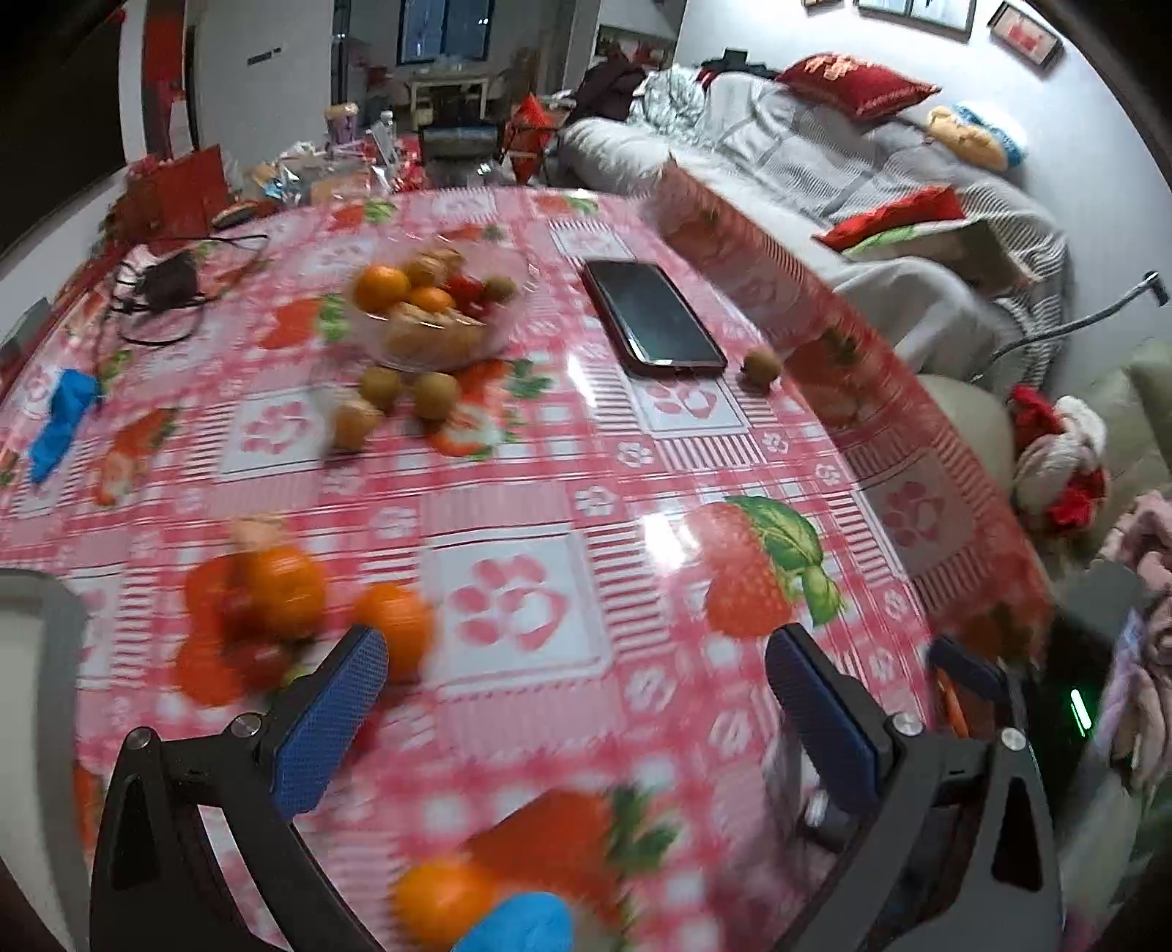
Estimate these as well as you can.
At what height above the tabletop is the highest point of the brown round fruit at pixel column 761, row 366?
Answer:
0.021 m
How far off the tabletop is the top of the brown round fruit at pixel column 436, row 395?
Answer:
0.021 m
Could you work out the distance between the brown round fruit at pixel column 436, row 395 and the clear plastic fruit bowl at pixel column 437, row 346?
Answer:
0.033 m
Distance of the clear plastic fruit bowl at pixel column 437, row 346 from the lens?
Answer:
0.233 m
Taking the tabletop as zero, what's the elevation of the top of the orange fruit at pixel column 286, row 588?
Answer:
0.031 m
